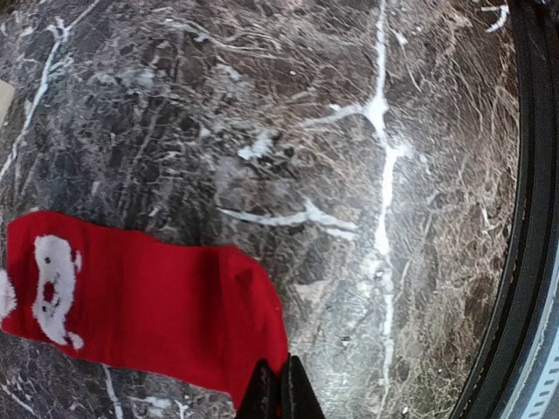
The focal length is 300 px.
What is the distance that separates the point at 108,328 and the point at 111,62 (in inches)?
6.23

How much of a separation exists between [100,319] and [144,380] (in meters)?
0.046

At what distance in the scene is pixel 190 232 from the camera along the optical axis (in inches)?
5.94

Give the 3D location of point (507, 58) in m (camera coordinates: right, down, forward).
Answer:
(0.176, -0.115, 0.156)

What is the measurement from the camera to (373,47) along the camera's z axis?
155mm

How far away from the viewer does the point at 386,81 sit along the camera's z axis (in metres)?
0.154

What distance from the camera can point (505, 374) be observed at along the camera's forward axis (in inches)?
5.93

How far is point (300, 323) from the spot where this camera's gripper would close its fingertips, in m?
0.062

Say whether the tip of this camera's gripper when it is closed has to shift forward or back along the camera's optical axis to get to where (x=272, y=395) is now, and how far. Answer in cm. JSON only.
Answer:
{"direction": "back", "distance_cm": 2.3}

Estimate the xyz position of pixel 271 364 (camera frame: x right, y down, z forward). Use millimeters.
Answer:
(0, 46, 82)

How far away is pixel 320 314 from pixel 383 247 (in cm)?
4.9

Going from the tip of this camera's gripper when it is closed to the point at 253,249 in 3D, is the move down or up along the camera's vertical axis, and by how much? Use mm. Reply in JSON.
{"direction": "up", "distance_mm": 32}

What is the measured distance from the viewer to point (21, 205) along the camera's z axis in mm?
150

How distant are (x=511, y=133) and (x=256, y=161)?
0.173 m

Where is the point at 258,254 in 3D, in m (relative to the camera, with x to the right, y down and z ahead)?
(-0.007, 0.022, 0.151)

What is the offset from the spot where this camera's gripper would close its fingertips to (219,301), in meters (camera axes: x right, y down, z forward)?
(-0.027, -0.009, 0.044)

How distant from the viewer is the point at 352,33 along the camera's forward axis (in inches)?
6.10

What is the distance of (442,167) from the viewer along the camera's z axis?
0.504 feet

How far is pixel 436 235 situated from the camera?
15.3cm

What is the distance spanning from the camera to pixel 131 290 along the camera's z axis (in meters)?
0.140

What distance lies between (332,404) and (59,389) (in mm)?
184

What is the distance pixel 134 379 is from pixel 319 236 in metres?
0.139
